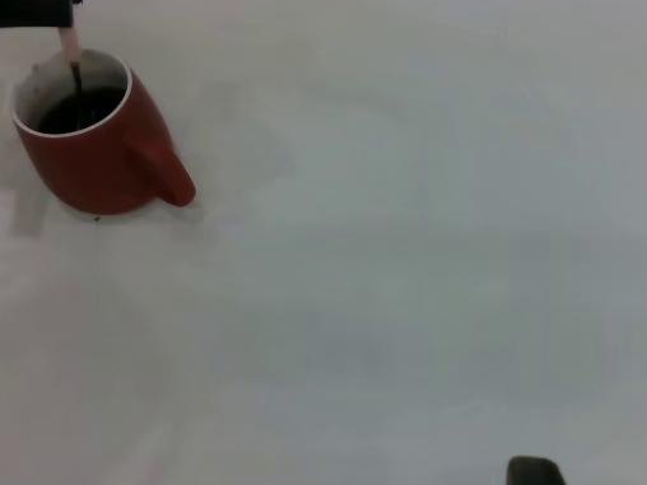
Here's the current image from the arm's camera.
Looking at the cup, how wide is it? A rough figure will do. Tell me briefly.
I'd put it at 95 mm.
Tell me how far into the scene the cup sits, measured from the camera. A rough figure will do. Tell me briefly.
The cup sits about 527 mm away.
